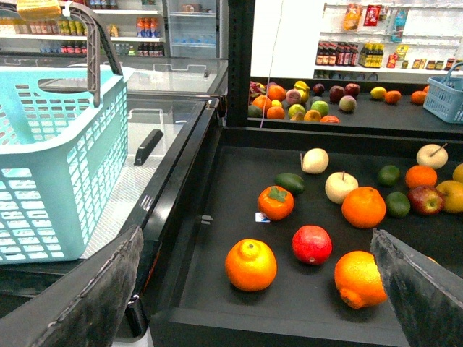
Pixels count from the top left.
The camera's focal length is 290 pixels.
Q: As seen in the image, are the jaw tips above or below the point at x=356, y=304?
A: above
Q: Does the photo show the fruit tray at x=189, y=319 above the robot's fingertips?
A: no
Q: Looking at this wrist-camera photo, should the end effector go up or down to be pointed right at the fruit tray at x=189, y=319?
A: down
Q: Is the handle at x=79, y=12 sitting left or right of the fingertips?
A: left
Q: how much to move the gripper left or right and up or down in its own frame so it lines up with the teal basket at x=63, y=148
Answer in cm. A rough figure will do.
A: 18 to the left and 5 down
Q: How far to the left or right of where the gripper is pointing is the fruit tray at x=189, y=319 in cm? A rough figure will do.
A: 7 to the left
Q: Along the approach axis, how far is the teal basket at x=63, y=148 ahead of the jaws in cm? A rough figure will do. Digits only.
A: 19
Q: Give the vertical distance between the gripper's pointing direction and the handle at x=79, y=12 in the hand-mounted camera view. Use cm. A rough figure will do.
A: 7 up
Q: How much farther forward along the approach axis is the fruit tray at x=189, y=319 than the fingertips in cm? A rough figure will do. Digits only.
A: 18
